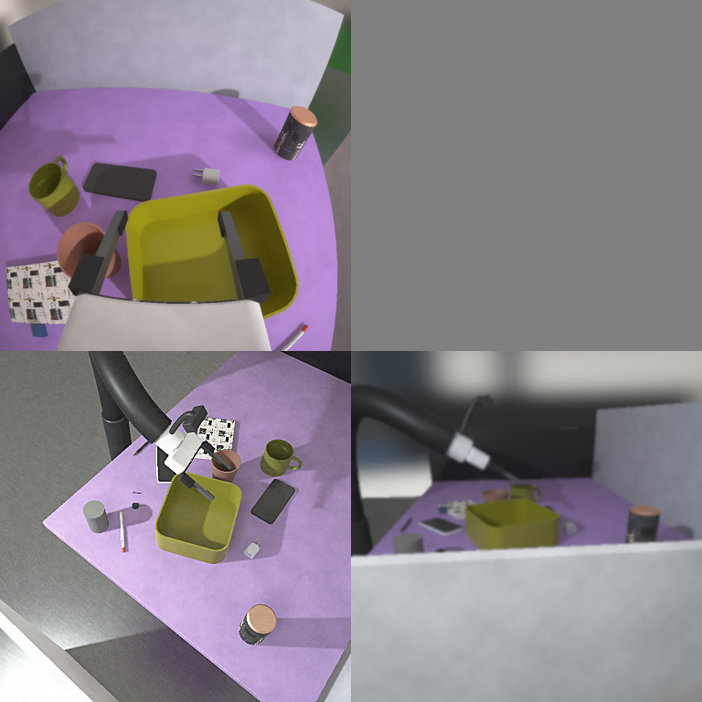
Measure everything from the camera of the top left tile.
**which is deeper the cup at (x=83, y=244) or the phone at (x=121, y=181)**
the phone

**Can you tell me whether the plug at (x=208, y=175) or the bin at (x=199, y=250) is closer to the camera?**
the bin

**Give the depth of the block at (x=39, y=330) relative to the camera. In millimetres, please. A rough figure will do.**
209 mm

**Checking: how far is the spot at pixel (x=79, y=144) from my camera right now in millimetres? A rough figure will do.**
470 mm

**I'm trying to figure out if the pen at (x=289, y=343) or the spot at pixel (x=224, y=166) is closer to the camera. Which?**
the pen at (x=289, y=343)

